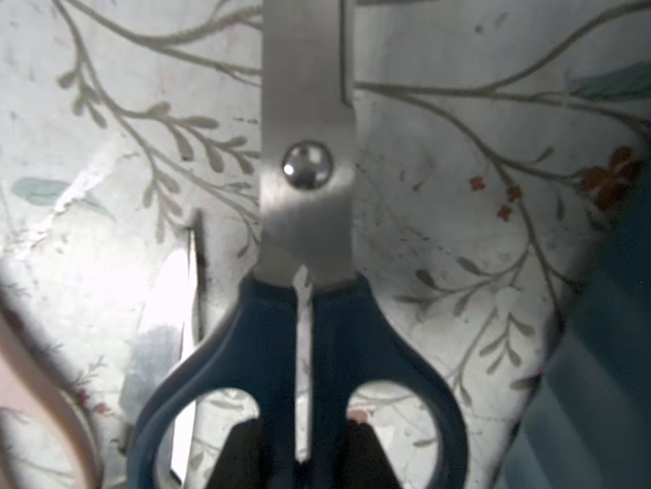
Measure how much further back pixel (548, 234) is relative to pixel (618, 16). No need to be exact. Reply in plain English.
Depth difference is 20 mm.

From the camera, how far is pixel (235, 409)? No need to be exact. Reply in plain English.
It's about 134 mm away.

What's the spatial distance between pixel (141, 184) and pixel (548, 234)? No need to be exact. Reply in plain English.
Looks like 102 mm.

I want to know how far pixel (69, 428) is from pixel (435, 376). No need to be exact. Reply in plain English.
The distance is about 100 mm.

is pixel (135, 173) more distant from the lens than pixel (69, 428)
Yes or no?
No.

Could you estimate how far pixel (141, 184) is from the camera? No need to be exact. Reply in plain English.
The camera is 104 mm from pixel (141, 184).

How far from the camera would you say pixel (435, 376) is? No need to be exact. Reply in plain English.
It's about 92 mm away.

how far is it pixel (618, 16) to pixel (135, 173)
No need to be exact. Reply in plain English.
114 mm or so.

